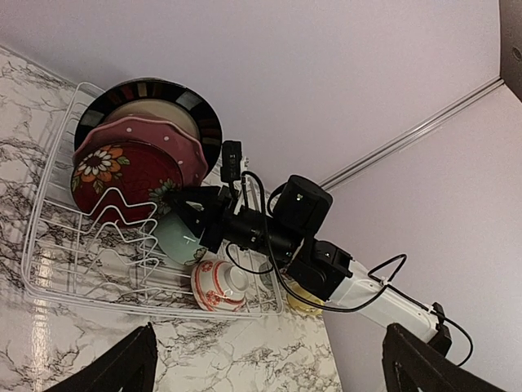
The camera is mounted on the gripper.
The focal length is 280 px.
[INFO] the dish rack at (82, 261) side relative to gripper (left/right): Left.
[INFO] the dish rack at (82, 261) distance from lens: 322 mm.
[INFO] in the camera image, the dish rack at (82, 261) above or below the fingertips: Above.
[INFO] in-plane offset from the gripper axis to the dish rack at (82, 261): Left: 259 mm, down: 124 mm.
